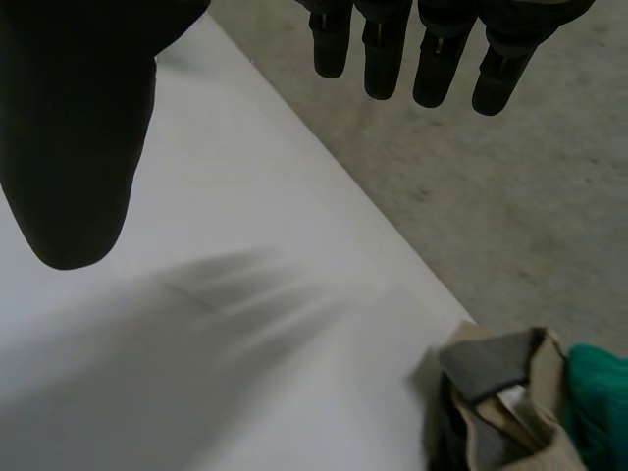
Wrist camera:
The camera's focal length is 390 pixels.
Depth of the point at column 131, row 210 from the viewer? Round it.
About 25 centimetres.
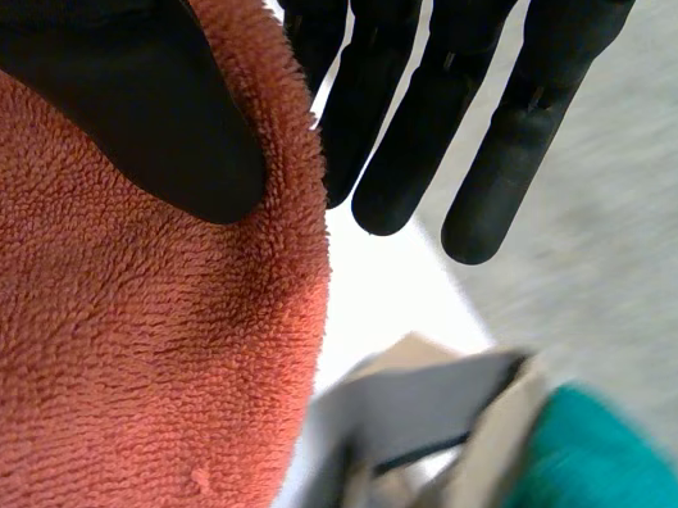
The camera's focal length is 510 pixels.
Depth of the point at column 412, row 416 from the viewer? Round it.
About 25 centimetres.
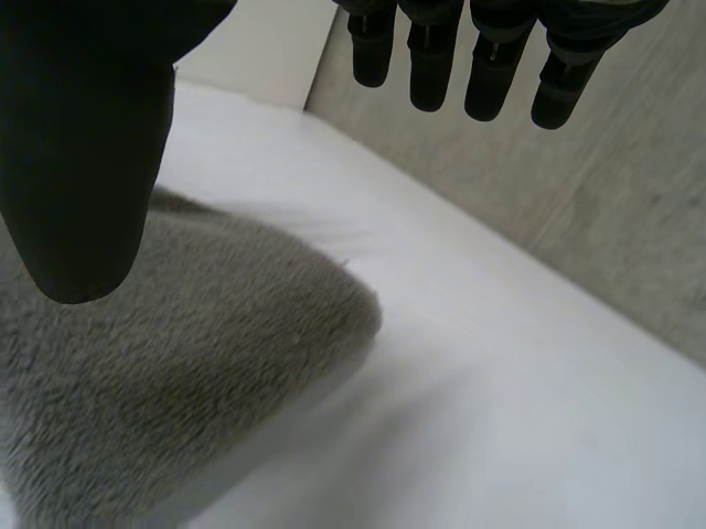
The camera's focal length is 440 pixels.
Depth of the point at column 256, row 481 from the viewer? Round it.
About 19 centimetres.
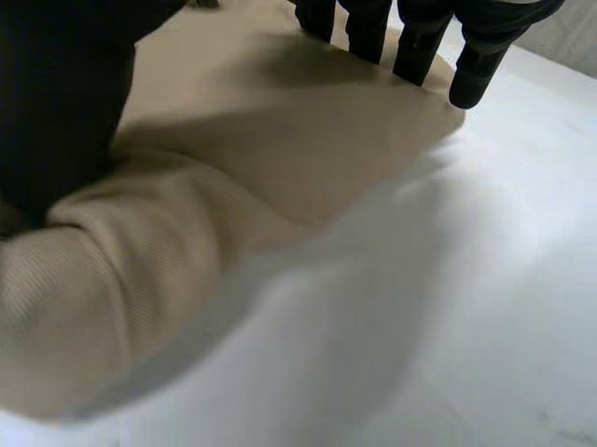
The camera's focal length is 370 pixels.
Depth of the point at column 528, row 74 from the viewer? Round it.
About 41 centimetres.
